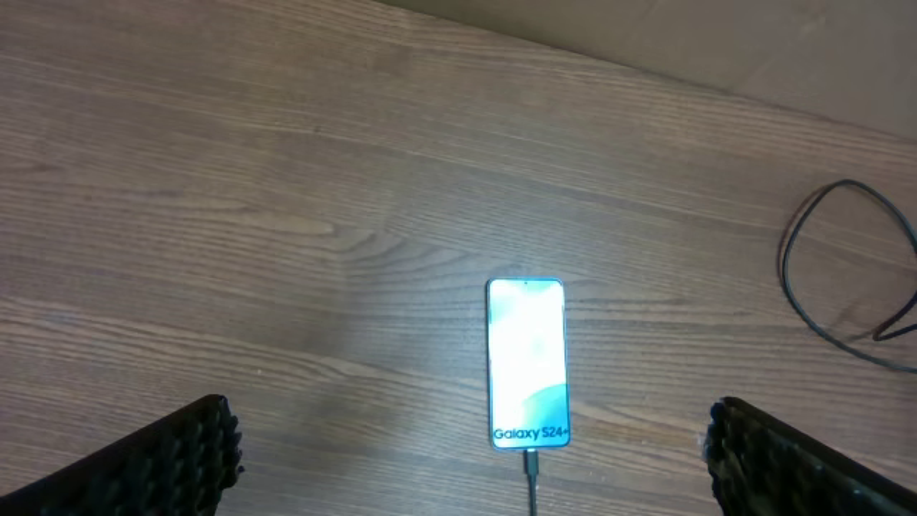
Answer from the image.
The phone at (526, 328) lies ahead of the gripper tips, along the gripper axis, by 0.30 m.
Lining my fingers up with the phone at (526, 328) takes a sideways move of 0.06 m right.
